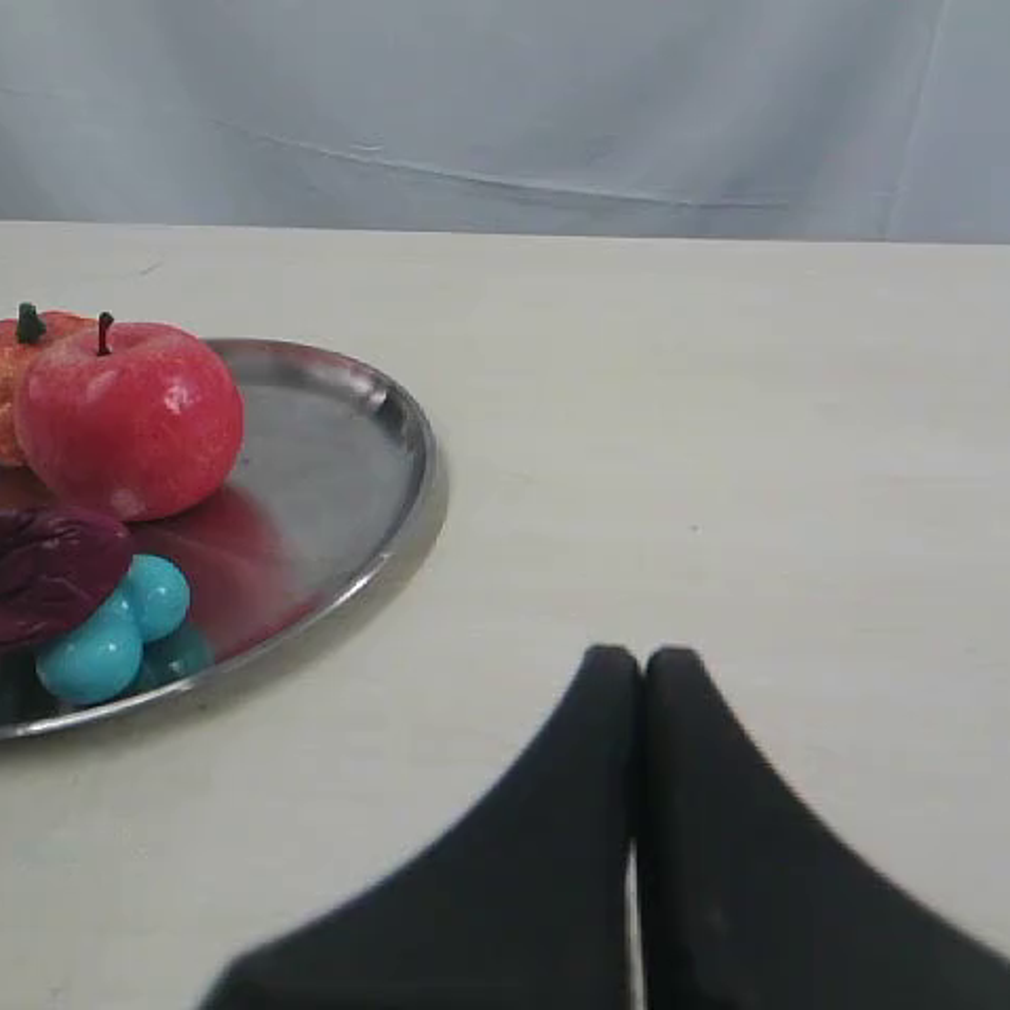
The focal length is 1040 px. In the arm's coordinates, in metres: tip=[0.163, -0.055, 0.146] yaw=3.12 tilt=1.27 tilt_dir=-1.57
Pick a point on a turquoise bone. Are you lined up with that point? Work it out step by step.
Turquoise bone: at (114, 633)
Where the gripper would land if lowered vertically: below the image
Error right in the image ≈ -0.177 m
Error up in the image ≈ 0.167 m
Image right, in the arm's axes = (cos(yaw), sin(yaw)) = (cos(3.12), sin(3.12)) = (-1.000, 0.022)
Image up, in the arm's axes = (-sin(yaw), cos(yaw)) = (-0.022, -1.000)
Move = error right · image right + error up · image up = -0.177 · (-1.000, 0.022) + 0.167 · (-0.022, -1.000) = (0.173, -0.171) m
Goal = tip + move = (0.163, -0.055) + (0.173, -0.171) = (0.336, -0.226) m
Length of the move = √(0.173² + (-0.171)²) = 0.243 m
Lined up (within 0.02 m)? 0.243 ≥ 0.02, so no
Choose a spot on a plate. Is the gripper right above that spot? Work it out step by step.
Plate: at (355, 452)
Where the gripper would land if lowered vertically: below the image
Error right in the image ≈ -0.130 m
Error up in the image ≈ 0.301 m
Image right, in the arm's axes = (cos(yaw), sin(yaw)) = (cos(3.12), sin(3.12)) = (-1.000, 0.022)
Image up, in the arm's axes = (-sin(yaw), cos(yaw)) = (-0.022, -1.000)
Move = error right · image right + error up · image up = -0.130 · (-1.000, 0.022) + 0.301 · (-0.022, -1.000) = (0.123, -0.304) m
Goal = tip + move = (0.163, -0.055) + (0.123, -0.304) = (0.286, -0.359) m
Length of the move = √(0.123² + (-0.304)²) = 0.328 m
Lined up (within 0.02 m)? 0.328 ≥ 0.02, so no
